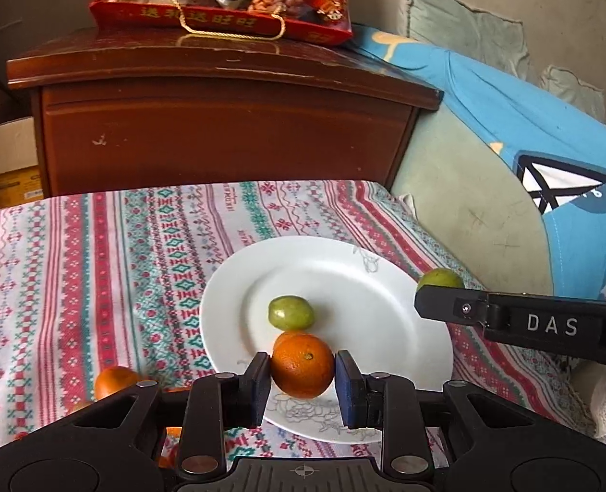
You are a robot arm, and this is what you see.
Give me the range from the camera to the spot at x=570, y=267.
27.5 cm.
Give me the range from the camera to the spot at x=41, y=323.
21.4 cm.
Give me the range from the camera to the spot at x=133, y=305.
25.3 cm.
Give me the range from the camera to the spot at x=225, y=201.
38.1 cm.
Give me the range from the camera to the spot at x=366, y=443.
19.4 cm.
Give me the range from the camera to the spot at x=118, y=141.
32.1 cm.
